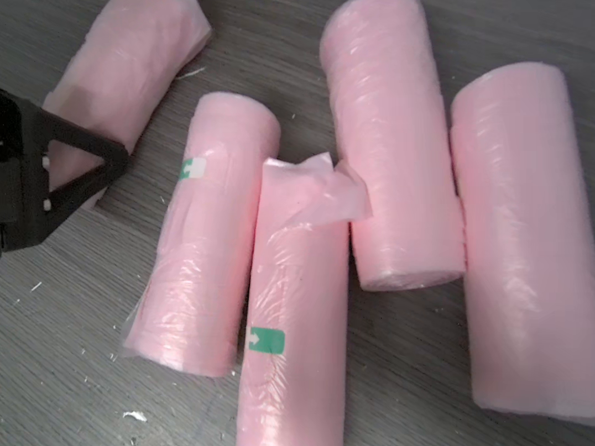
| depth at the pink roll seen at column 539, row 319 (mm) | 144 |
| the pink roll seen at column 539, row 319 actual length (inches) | 5 |
